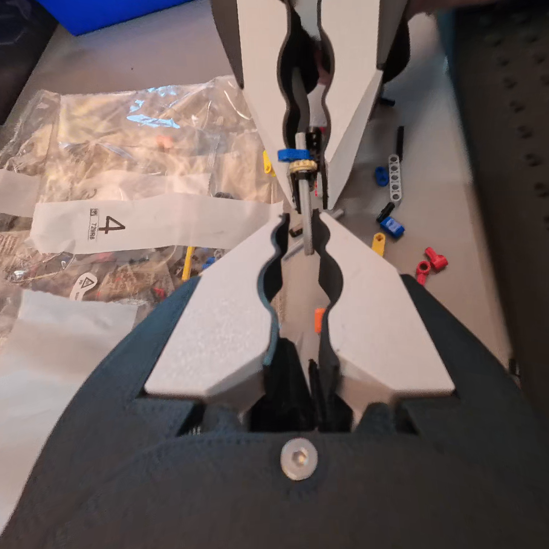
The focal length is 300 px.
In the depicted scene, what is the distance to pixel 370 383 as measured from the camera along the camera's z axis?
65 mm

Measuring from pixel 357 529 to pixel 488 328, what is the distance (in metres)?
0.16

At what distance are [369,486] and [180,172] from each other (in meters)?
0.26

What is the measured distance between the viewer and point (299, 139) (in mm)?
132

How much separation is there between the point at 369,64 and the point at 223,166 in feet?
0.52

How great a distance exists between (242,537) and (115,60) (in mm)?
481

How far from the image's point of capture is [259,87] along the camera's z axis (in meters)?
0.14

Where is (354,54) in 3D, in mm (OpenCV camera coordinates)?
(35, -95, 119)

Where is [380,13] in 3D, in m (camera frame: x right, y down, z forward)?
(0.044, -0.108, 0.112)

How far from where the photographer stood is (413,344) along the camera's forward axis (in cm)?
7.1

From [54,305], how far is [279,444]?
0.13 metres

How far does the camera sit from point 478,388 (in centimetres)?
6.2

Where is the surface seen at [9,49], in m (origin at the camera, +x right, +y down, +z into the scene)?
(-0.333, -0.289, 0.394)

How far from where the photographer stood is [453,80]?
214mm

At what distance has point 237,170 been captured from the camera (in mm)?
249

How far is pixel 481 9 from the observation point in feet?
0.67

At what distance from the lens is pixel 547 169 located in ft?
0.52

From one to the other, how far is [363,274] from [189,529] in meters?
0.07
